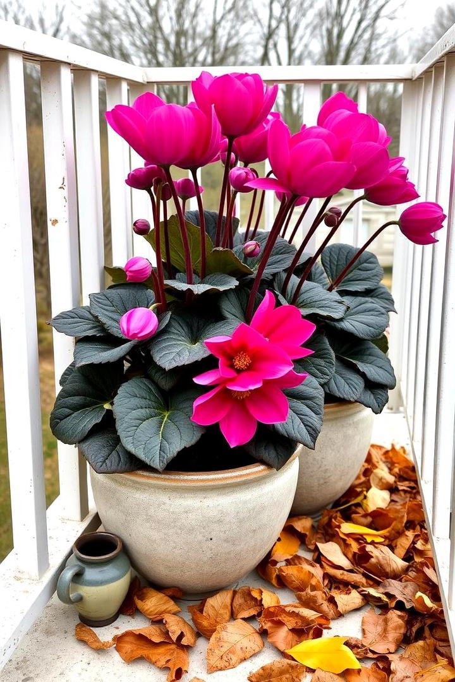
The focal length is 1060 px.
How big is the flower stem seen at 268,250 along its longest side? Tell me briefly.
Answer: 0.21 m.
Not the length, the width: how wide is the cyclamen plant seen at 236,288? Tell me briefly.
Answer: Roughly 0.45 m.
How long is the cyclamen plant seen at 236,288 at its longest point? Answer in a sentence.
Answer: It's 0.65 m long.
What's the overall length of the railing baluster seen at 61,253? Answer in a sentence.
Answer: It's about 0.76 m long.
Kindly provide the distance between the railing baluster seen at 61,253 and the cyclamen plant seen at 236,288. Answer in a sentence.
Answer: It comes to 0.30 m.
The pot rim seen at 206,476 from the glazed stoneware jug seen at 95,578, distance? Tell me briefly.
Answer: Close to 0.25 m.
